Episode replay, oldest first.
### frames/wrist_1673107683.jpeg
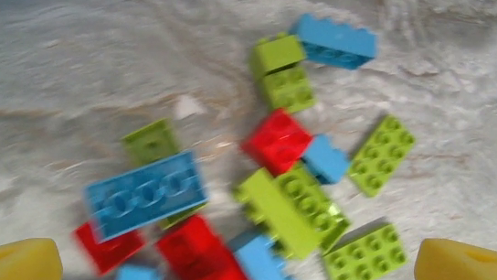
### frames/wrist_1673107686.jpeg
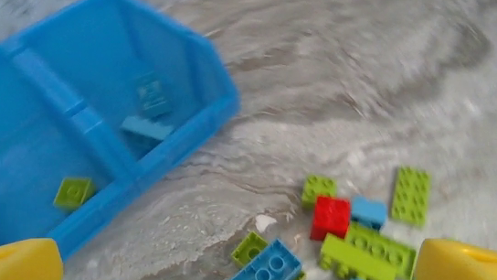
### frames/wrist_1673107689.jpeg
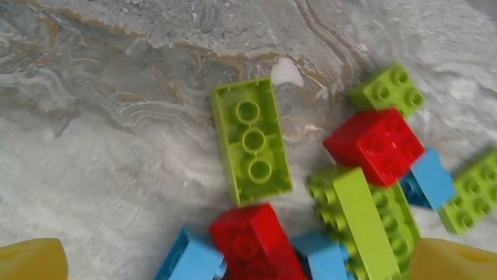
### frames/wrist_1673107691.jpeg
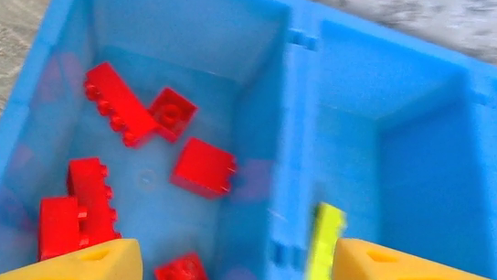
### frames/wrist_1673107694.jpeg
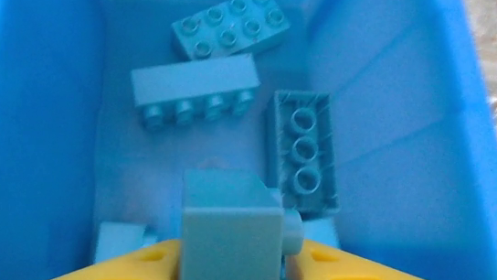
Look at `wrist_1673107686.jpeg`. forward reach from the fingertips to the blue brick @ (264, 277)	5.9 inches
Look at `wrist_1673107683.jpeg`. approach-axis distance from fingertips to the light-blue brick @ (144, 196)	3.8 inches
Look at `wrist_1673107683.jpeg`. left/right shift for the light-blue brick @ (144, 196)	left by 2.1 inches
